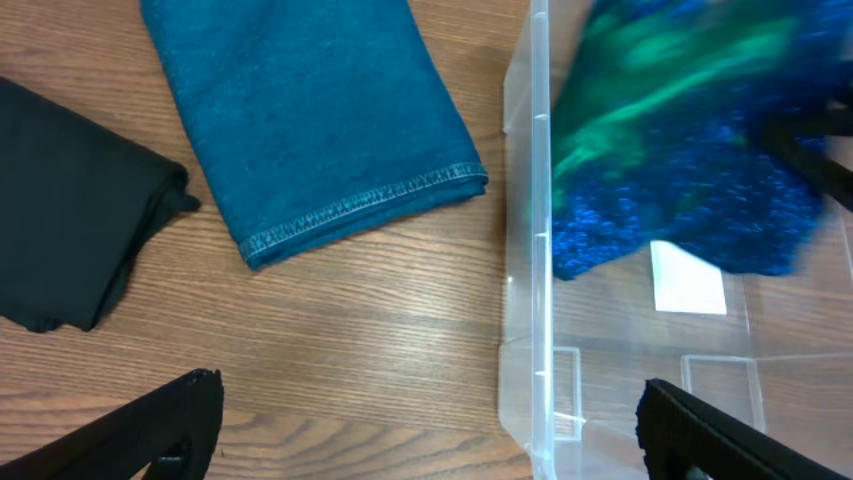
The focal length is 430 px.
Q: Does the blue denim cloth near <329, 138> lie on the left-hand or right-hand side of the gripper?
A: Left
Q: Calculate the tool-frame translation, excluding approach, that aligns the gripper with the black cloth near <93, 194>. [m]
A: 0.250 m left, then 0.037 m down
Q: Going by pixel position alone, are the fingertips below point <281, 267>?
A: Yes
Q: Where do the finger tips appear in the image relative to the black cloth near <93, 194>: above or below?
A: Below
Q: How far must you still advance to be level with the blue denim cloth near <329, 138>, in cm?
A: 27.4 cm
